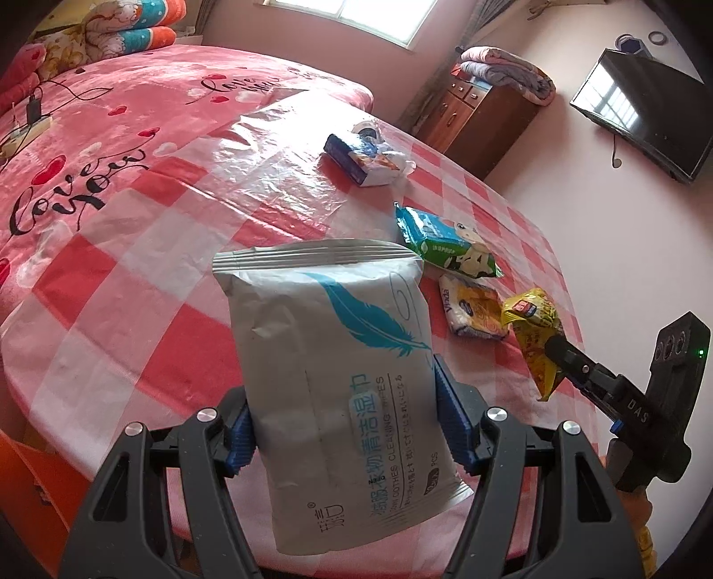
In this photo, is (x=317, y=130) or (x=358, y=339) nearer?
(x=358, y=339)

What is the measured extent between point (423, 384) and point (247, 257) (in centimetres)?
8.4

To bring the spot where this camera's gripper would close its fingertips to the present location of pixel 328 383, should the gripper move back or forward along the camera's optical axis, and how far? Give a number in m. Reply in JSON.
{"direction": "back", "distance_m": 0.044}

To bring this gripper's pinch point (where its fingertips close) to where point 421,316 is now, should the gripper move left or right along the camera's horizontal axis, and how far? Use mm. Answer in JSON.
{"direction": "right", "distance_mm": 28}

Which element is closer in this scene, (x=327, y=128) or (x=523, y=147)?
(x=327, y=128)

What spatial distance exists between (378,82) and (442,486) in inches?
104.41

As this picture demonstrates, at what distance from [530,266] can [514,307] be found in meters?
0.244

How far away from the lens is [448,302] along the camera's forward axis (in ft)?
0.683

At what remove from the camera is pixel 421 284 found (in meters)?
0.219

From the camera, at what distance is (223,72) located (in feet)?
2.129

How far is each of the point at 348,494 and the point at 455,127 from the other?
5.605 feet

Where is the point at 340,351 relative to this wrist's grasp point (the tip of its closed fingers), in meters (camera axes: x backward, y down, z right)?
(0.040, -0.014, -0.004)

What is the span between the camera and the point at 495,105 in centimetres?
105.4

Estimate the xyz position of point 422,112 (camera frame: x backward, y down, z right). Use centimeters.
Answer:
(-198.0, -157.6, 61.7)

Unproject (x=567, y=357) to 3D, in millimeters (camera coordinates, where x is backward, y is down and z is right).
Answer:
(-143, 46, 150)

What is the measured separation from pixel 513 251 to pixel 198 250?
396 mm

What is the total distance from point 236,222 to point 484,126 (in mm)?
1541

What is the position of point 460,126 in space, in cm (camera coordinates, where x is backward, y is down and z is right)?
(-124.7, -92.7, 60.7)

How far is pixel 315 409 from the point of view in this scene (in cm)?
8.4

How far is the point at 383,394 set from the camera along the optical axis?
0.303 ft

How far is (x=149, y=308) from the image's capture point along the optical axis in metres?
0.121

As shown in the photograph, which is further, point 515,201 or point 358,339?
point 515,201

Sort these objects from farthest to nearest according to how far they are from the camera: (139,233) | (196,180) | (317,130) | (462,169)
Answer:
(462,169) > (317,130) > (196,180) > (139,233)

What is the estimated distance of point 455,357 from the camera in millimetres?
191

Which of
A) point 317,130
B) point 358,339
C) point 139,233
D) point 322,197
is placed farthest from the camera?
point 317,130

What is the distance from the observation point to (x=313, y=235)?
0.200m

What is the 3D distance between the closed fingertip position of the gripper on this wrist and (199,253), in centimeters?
11.5
